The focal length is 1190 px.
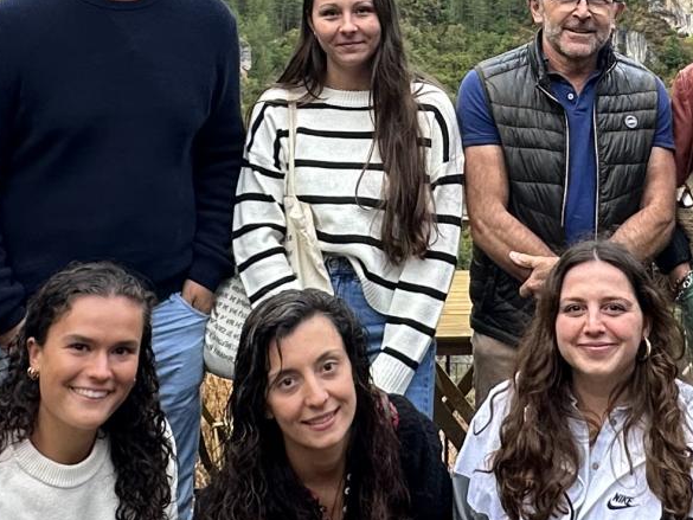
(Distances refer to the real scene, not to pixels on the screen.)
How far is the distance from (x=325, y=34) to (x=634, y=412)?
4.11ft

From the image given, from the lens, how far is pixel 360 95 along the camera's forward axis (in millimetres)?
3108

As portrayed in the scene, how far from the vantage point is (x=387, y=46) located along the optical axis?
3.08 m

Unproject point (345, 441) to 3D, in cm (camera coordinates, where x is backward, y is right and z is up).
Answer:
(-258, 0, -39)

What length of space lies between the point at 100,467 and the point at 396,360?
825 mm

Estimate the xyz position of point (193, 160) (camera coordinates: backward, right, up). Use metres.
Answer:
(-3.08, -0.38, 0.26)

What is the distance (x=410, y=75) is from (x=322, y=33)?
10.2 inches

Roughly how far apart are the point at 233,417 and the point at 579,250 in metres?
0.82

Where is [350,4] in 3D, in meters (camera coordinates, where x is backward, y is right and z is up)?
(-3.01, 0.01, 0.65)

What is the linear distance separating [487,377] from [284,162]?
0.88m

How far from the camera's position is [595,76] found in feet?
10.5

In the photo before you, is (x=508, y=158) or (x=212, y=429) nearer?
(x=508, y=158)

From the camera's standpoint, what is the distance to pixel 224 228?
3081mm

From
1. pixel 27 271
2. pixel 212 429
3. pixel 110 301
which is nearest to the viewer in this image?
pixel 110 301

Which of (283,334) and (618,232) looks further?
(618,232)

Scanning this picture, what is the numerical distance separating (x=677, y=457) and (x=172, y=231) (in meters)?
1.30

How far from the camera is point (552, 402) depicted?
2.51 m

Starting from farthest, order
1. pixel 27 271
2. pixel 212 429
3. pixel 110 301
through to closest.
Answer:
pixel 212 429 > pixel 27 271 > pixel 110 301

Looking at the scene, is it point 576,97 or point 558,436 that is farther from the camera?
point 576,97

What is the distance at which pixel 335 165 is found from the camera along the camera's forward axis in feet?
10.1

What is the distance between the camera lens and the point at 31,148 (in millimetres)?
2871

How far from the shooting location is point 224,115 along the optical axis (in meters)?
3.08

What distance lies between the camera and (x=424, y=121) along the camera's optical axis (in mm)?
3095
